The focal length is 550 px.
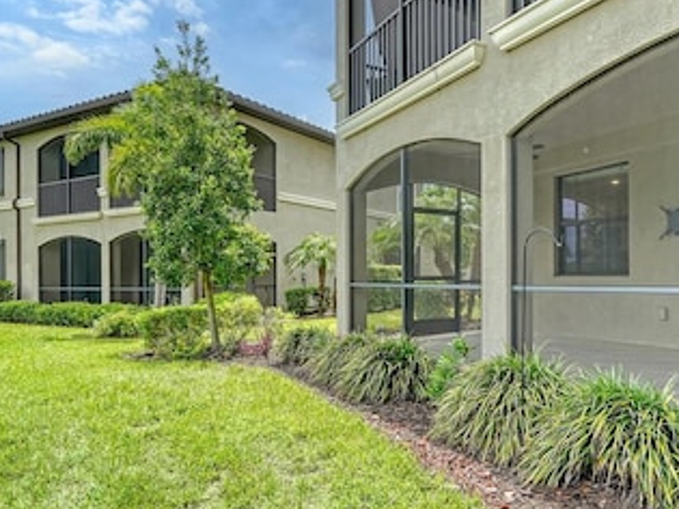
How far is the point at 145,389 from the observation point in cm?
773

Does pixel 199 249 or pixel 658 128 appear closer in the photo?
pixel 658 128

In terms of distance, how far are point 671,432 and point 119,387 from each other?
687cm

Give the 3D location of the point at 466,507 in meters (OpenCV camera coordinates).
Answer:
(0.86, 1.68, 3.48)

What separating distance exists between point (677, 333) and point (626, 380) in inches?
204

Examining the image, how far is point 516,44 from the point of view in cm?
551

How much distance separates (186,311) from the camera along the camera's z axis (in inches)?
457

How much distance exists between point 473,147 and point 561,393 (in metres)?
3.73

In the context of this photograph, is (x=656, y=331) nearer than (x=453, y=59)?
No

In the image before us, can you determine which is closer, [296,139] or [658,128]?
[658,128]

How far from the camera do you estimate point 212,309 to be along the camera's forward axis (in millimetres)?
10745

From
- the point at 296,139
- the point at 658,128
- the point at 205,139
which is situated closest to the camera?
the point at 658,128

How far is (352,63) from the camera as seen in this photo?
9.54 m

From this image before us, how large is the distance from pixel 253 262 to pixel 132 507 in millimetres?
6528

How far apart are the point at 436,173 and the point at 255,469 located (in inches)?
214

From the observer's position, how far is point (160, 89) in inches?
399

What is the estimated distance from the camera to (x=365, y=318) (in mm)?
8999

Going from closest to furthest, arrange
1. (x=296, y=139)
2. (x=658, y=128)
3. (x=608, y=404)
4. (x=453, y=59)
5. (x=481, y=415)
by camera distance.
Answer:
(x=608, y=404) < (x=481, y=415) < (x=453, y=59) < (x=658, y=128) < (x=296, y=139)

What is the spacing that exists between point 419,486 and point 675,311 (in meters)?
6.47

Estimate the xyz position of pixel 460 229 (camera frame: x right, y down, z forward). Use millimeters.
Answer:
(1873, -371, 8095)

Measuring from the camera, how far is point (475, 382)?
496 centimetres

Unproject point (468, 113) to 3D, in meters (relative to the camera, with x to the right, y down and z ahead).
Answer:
(1.56, -1.66, 6.31)

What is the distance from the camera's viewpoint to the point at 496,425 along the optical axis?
447cm
